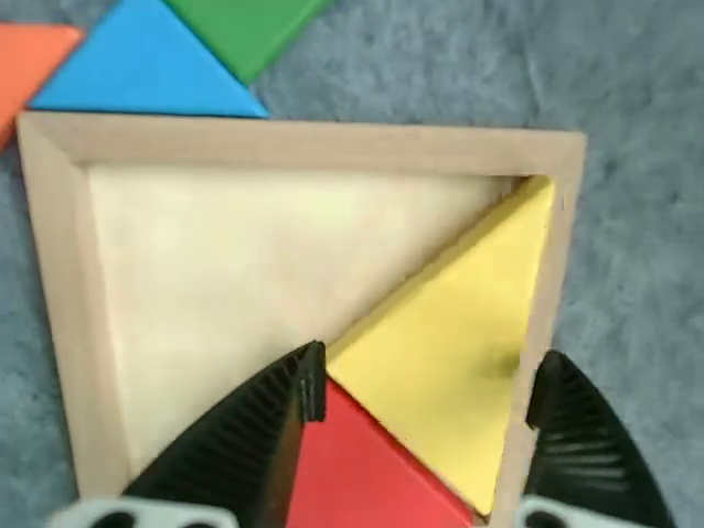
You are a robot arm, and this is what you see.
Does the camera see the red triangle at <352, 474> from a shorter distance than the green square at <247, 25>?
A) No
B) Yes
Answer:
A
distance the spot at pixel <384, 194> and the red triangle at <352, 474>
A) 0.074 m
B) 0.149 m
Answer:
A
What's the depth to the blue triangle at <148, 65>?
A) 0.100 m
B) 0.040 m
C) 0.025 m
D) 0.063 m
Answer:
A
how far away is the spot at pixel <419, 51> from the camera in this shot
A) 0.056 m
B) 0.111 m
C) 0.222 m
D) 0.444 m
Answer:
B
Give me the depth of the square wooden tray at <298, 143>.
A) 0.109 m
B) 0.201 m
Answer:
A
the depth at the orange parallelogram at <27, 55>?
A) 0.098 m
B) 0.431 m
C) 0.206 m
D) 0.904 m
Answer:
A
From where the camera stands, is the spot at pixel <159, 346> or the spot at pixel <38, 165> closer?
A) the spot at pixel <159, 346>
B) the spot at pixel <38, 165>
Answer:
B
